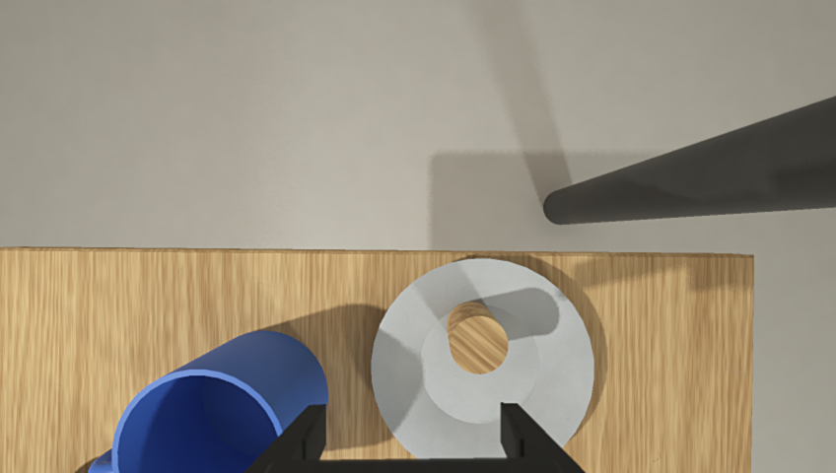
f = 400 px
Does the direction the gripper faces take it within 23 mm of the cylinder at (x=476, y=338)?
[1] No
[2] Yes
1
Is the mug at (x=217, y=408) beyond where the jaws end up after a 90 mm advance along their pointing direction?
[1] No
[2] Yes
2
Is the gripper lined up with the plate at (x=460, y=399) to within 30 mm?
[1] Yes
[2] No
2
